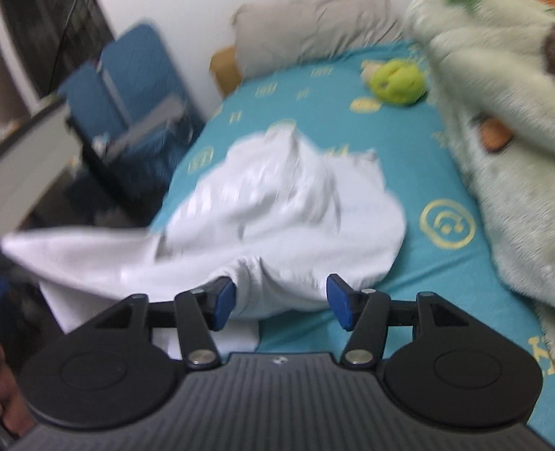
camera to the spot at pixel column 275, row 361 distance pls
Measure in centimetres. 5.6 centimetres
Am I right that the spot at pixel column 342, row 130 is closer to the camera than the spot at pixel column 209, row 92, or not? yes
does the spot at pixel column 353, row 148 exceed 20 centimetres in distance from the camera yes
Is the spot at pixel column 243, row 31 less than 190 centimetres from the camera? yes
